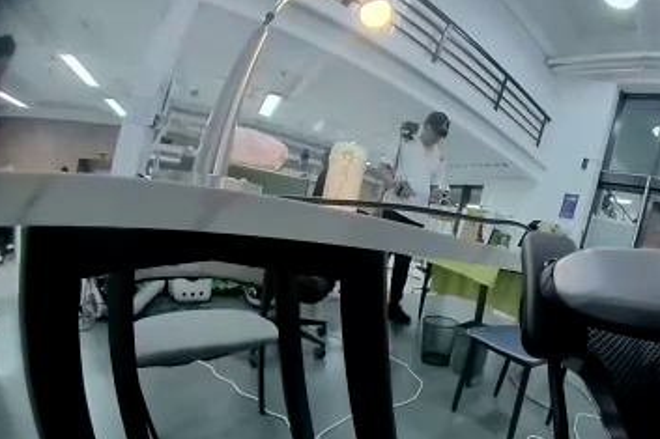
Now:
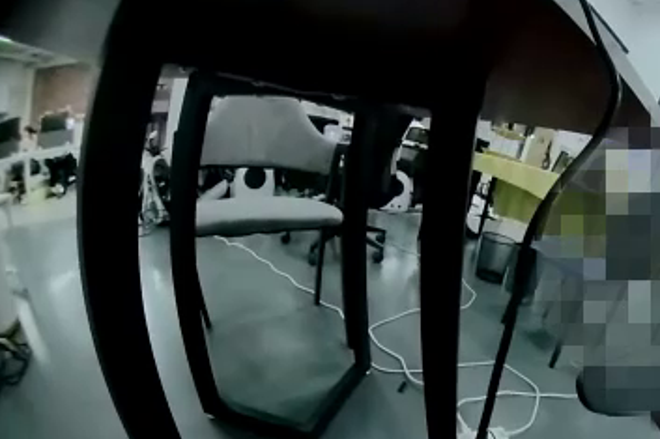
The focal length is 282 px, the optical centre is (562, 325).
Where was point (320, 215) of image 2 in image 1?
[258, 336]
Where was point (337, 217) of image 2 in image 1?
[273, 333]
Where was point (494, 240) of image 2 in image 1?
[437, 323]
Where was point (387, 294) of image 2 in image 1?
[332, 392]
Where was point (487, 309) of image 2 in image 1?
[436, 396]
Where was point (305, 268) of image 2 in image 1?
[247, 371]
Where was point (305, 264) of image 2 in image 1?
[247, 366]
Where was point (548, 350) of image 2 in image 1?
[502, 432]
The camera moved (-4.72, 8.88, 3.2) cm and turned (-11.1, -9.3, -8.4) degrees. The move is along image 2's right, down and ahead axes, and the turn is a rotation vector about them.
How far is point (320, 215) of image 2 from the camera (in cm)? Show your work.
Match in image 1: (258, 336)
Lens distortion: too large to triangulate
Depth ≈ 54.4 cm
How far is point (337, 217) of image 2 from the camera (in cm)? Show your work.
Match in image 1: (273, 333)
Lens distortion: too large to triangulate
Depth ≈ 59.2 cm
